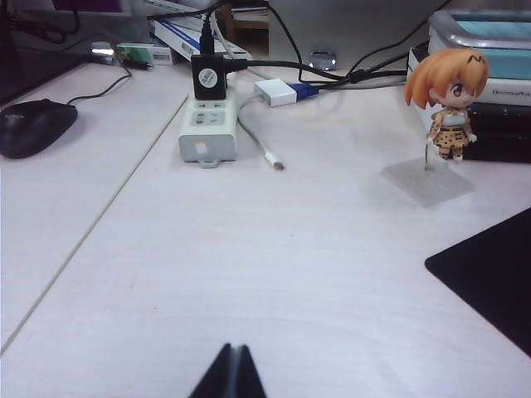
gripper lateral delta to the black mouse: 25 centimetres left.
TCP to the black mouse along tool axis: 32 centimetres.
